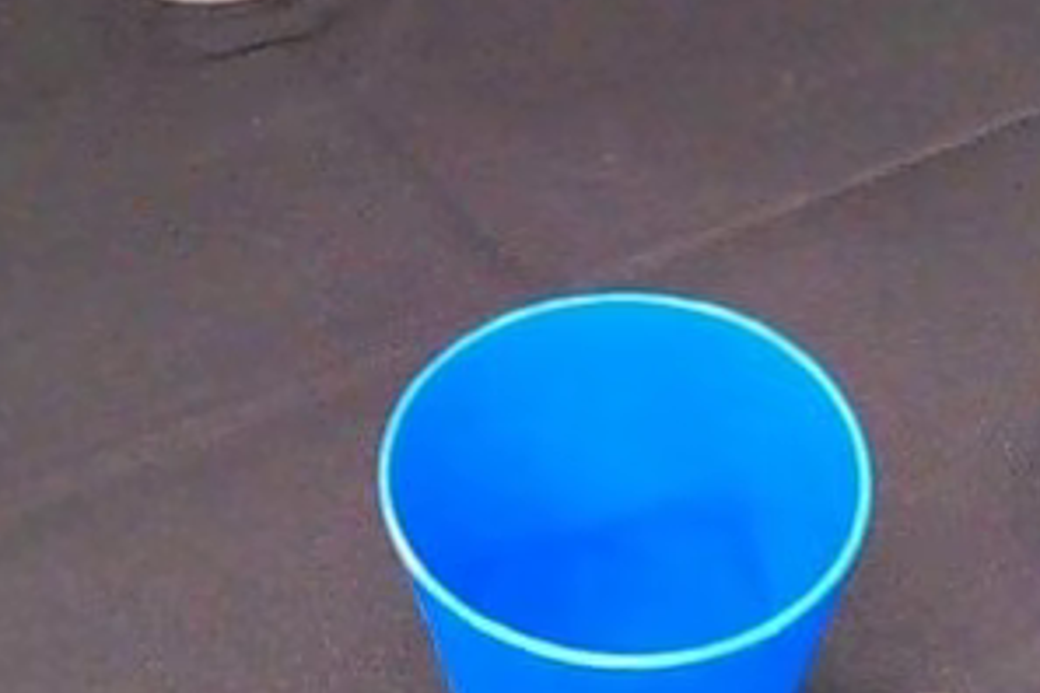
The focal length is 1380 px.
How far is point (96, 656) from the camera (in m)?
0.257
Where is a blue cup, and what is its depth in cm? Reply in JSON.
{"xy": [621, 481], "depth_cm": 22.4}
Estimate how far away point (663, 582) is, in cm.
23.7
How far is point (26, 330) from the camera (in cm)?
32.2
